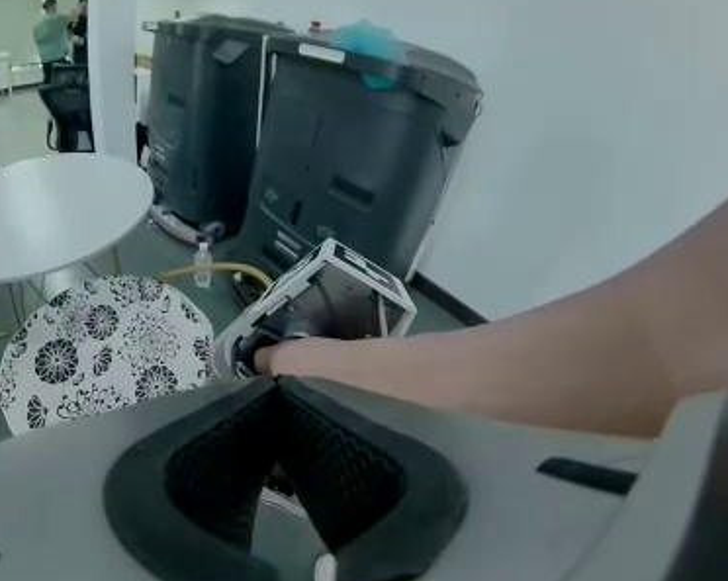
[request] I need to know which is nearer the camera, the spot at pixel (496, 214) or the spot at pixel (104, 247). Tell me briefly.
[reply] Looks like the spot at pixel (104, 247).
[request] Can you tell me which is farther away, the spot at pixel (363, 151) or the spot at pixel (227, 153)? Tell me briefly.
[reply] It would be the spot at pixel (227, 153).
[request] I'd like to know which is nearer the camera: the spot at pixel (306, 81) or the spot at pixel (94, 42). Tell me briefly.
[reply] the spot at pixel (306, 81)
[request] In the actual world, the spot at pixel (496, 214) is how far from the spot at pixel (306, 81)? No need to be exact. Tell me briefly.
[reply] Somewhere around 1043mm.
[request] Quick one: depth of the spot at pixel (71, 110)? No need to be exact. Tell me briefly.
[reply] About 1131mm from the camera.
